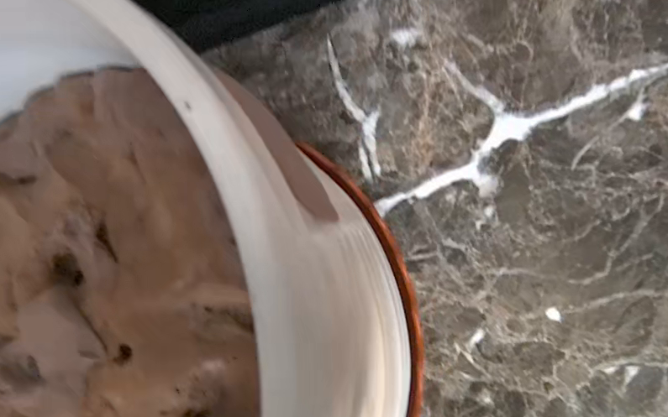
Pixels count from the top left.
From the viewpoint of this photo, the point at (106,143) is 19.4cm away.
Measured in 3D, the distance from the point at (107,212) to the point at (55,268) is 2.4cm.
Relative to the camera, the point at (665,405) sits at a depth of 22.4cm.
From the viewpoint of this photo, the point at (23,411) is 18.3cm away.
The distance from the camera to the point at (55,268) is 19.2cm.
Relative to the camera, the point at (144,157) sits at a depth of 18.5cm.
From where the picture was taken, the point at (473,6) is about 28.5cm away.
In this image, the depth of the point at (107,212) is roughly 18.8cm.
